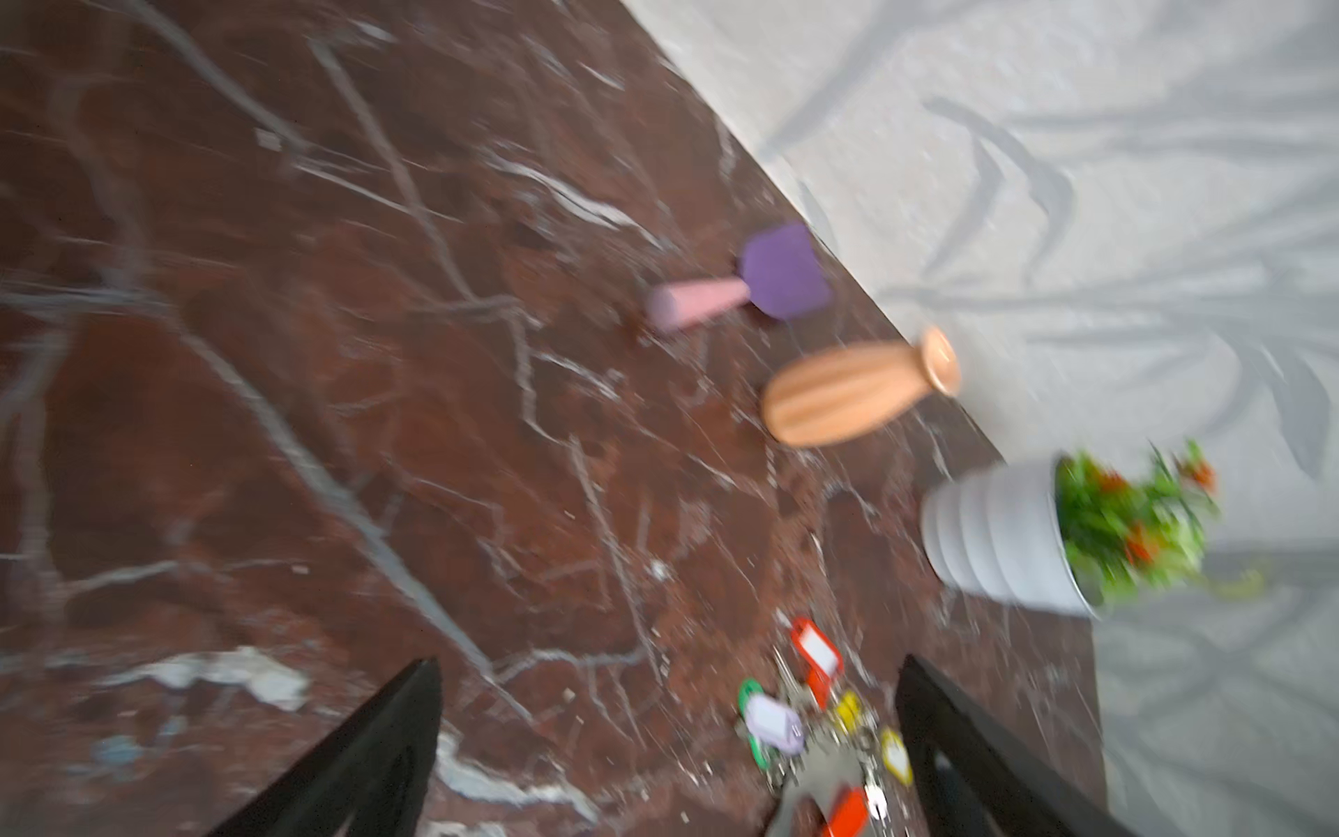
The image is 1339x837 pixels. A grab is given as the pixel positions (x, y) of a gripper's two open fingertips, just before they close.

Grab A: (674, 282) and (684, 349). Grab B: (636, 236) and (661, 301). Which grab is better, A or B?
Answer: A

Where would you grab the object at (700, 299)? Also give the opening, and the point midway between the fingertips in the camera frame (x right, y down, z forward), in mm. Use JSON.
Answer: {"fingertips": [[686, 279], [706, 335]], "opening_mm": 41, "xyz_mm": [22, -75, 344]}

